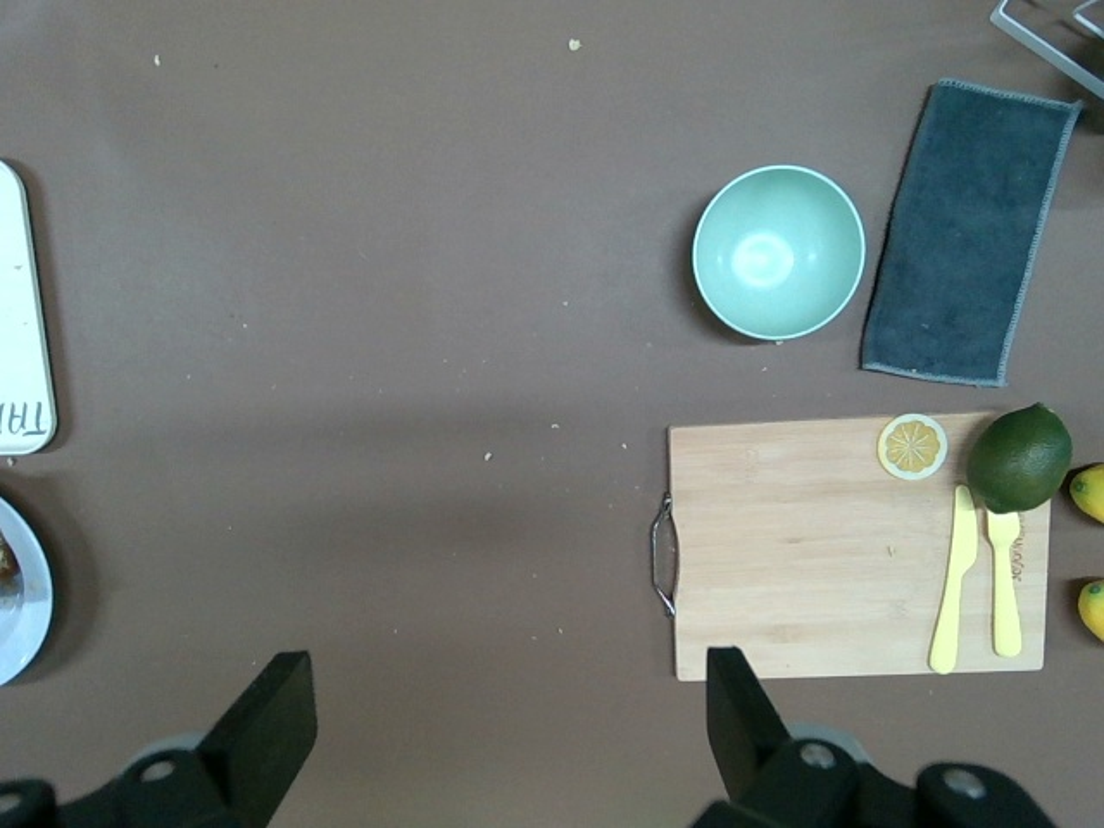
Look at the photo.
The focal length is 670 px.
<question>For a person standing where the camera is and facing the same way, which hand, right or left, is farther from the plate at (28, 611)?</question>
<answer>right</answer>
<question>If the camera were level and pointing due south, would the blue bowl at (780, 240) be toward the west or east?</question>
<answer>west</answer>
